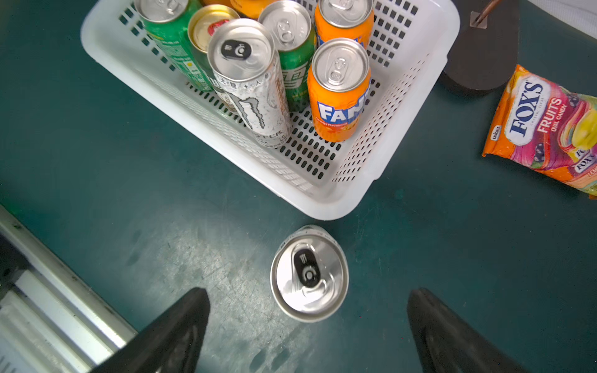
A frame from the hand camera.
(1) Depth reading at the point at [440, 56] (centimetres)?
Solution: 21.8cm
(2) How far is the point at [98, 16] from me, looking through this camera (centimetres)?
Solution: 23.1cm
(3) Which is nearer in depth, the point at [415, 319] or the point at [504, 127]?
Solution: The point at [415, 319]
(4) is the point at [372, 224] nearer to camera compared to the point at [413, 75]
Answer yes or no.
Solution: No
